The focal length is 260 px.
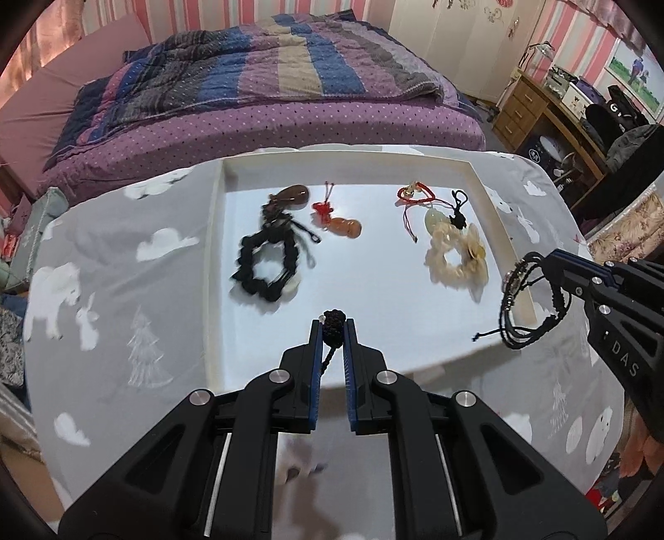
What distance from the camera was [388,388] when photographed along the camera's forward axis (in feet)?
0.225

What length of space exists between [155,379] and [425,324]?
264 millimetres

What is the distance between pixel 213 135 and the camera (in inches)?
29.45

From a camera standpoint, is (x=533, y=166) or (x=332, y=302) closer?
(x=332, y=302)

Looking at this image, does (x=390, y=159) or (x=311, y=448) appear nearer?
(x=311, y=448)

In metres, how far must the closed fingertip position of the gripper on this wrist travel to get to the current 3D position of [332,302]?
0.102

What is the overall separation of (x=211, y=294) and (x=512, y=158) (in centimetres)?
56.9

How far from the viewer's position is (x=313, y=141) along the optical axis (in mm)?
872

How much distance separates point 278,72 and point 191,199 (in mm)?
913

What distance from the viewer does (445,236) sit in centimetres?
25.4

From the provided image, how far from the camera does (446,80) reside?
950 mm

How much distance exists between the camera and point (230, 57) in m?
0.911

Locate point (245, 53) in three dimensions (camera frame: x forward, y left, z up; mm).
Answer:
(938, 450, 1099)

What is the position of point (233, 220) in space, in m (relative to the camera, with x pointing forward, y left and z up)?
(0.255, 0.104, 0.047)

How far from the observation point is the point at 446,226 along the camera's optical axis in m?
0.262

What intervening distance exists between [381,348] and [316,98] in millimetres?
910

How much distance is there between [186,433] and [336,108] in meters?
0.987

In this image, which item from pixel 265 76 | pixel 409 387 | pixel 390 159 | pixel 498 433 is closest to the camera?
pixel 498 433

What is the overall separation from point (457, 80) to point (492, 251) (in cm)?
266.9

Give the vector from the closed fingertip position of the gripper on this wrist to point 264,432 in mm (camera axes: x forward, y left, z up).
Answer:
(-80, 16, -5)

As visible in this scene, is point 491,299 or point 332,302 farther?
point 491,299

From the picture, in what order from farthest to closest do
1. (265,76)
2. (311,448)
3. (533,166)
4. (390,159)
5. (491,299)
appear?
(265,76) > (533,166) > (390,159) > (491,299) > (311,448)

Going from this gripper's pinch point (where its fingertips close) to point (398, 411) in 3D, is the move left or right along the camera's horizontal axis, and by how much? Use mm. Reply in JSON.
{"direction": "right", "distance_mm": 18}

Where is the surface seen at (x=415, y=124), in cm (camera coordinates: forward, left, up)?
(87.1, -33.0, 55.6)

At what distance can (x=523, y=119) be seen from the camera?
4.791 feet

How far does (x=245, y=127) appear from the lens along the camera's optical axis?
0.767m

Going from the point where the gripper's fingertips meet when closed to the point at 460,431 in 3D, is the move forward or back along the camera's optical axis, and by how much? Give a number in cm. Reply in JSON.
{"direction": "back", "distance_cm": 8.0}
